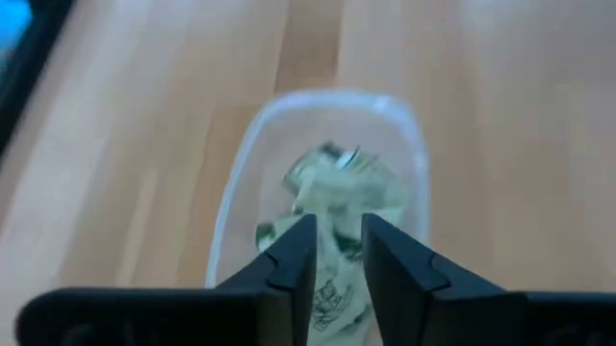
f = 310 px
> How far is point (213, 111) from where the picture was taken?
244 mm
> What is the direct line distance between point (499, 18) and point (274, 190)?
199 mm
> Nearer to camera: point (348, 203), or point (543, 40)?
point (348, 203)
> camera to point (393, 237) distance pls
85 mm
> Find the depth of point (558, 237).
163 mm
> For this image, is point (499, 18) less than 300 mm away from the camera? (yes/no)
yes
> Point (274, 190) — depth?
200 mm
